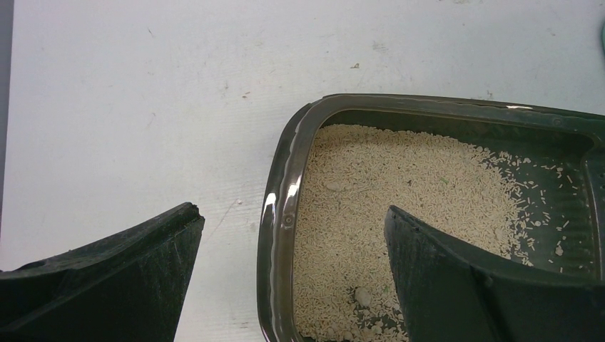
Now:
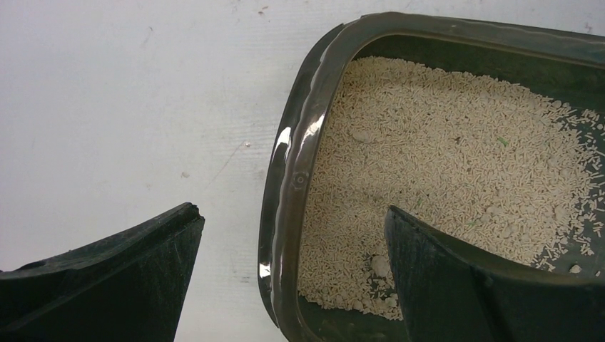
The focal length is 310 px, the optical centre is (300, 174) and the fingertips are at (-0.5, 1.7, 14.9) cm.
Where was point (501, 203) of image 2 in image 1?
[452, 230]
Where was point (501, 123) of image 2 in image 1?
[440, 167]
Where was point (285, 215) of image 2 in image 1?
[278, 251]
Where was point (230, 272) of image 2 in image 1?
[229, 320]
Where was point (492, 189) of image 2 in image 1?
[443, 219]
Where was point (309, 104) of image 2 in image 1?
[290, 164]
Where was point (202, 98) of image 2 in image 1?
[199, 167]
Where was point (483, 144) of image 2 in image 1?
[429, 184]
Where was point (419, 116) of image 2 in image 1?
[376, 166]
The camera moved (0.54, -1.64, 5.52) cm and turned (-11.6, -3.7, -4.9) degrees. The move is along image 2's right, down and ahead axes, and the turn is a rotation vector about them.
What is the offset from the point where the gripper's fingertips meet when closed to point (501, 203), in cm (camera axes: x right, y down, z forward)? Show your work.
Same point in image 1: (452, 230)
Lens distortion: small
Without the rotation = (452, 230) rotated by (11.6, 3.7, 4.9) degrees = (471, 181)
Shift in x = 471 - 501 = -30 px
Pixels from centre = 471 - 300 = 171 px
Depth = (focal length × move right - pixels from centre × move ahead) / shift = (310 × 0.54 - 171 × 5.52) / (-30) = (167.4 - 943.92) / (-30) = -776.52 / (-30) = 25.9 cm
Right of the camera ≈ 17.0 cm
Down from the camera ≈ 2.4 cm
From the fingertips = (right, down, depth) - fingertips = (17.0, 2.4, 25.9) - (-0.5, 1.7, 14.9) = (17.5, 0.7, 11.0) cm
Between the fingers? no
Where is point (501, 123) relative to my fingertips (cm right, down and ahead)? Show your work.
Same point in image 1: (440, 167)
Lens distortion: small
Without the rotation = (440, 167) rotated by (11.6, 3.7, 4.9) degrees = (471, 116)
Shift in x = 471 - 501 = -30 px
Pixels from centre = 471 - 300 = 171 px
Depth = (focal length × move right - pixels from centre × move ahead) / shift = (310 × 0.54 - 171 × 5.52) / (-30) = (167.4 - 943.92) / (-30) = -776.52 / (-30) = 25.9 cm
Right of the camera ≈ 17.0 cm
Down from the camera ≈ -4.3 cm
From the fingertips = (right, down, depth) - fingertips = (17.0, -4.3, 25.9) - (-0.5, 1.7, 14.9) = (17.5, -6.0, 11.0) cm
Between the fingers? no
